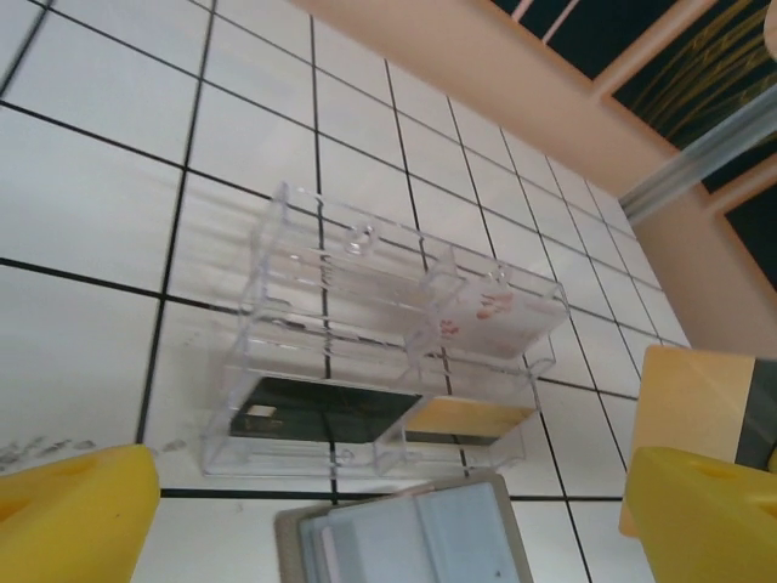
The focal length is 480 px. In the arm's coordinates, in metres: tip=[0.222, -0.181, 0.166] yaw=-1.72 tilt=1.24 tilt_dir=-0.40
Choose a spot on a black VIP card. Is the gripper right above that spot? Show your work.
Black VIP card: pixel (293, 409)
Where the gripper would land: (162, 579)
Offset right in the picture ~ 0.032 m
Offset up in the picture ~ 0.072 m
Picture right, in the arm's axes = (cos(yaw), sin(yaw)) = (cos(-1.72), sin(-1.72)) = (-0.149, -0.989)
Picture up, in the arm's axes = (-sin(yaw), cos(yaw)) = (0.989, -0.149)
Move = offset right * picture right + offset up * picture up = 0.032 * (-0.149, -0.989) + 0.072 * (0.989, -0.149) = (0.066, -0.042) m
Target = tip + move = (0.222, -0.181) + (0.066, -0.042) = (0.288, -0.223) m
Distance to move = sqrt(0.066**2 + (-0.042)**2) = 0.078 m
Lined up (within 0.02 m)? 0.078 >= 0.02, so no
